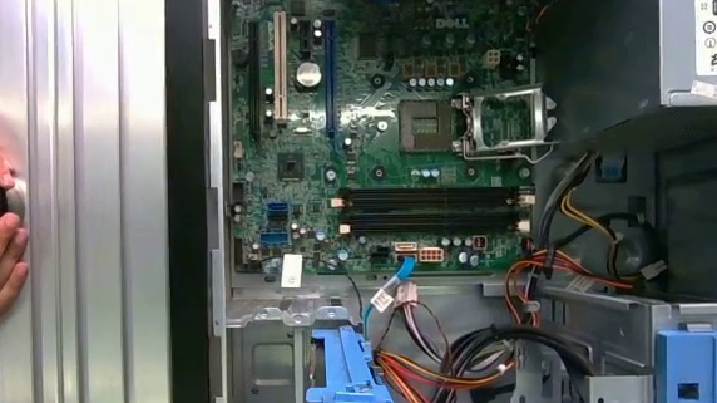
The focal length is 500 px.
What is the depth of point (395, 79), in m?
0.40
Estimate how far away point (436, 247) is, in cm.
39.6
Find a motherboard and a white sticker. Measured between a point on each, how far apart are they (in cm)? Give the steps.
Motherboard: pixel (354, 177), depth: about 40.0 cm
White sticker: pixel (292, 260), depth: about 34.8 cm
Offset in the image plane: about 8.1 cm
Depth offset = 40.0 - 34.8 = 5.2 cm
Distance = sqrt(offset in the image plane^2 + depth offset^2) = sqrt(8.1^2 + 5.2^2) = 9.6 cm
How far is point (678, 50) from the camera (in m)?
0.26
